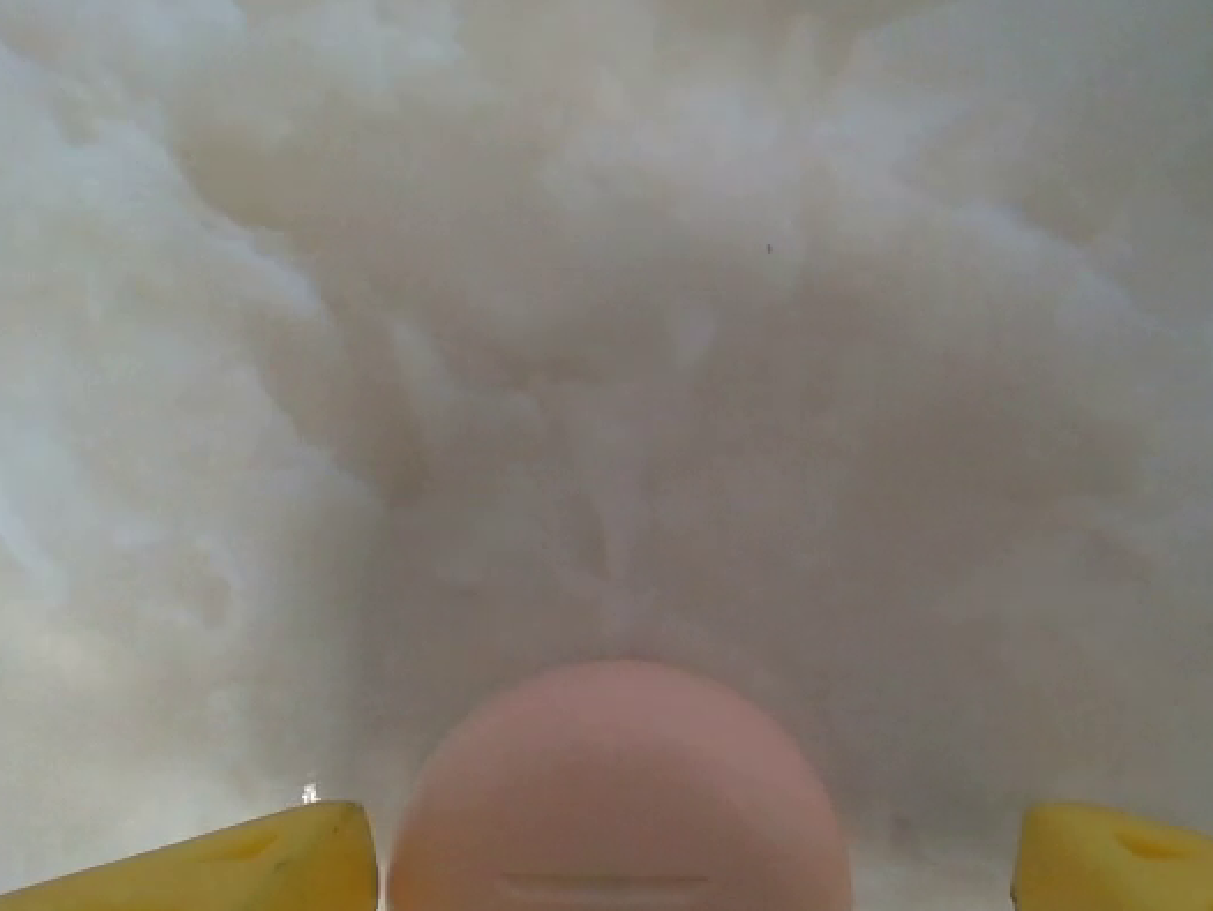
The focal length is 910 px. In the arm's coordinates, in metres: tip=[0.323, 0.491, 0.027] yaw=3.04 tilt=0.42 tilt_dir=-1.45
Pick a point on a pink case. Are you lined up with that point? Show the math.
Pink case: at (623, 852)
Going straight down, the gripper lands at: (696, 846)
Error right in the image ≈ -0.007 m
Error up in the image ≈ 0.000 m
Image right, in the arm's axes = (cos(yaw), sin(yaw)) = (cos(3.04), sin(3.04)) = (-0.995, 0.101)
Image up, in the arm's axes = (-sin(yaw), cos(yaw)) = (-0.101, -0.995)
Move = error right × image right + error up × image up = -0.007 × (-0.995, 0.101) + 0.000 × (-0.101, -0.995) = (0.007, -0.001) m
Target = tip + move = (0.323, 0.491) + (0.007, -0.001) = (0.330, 0.490) m
Distance to move = √(0.007² + (-0.001)²) = 0.007 m
Lined up (within 0.02 m)? 0.007 < 0.02, so yes
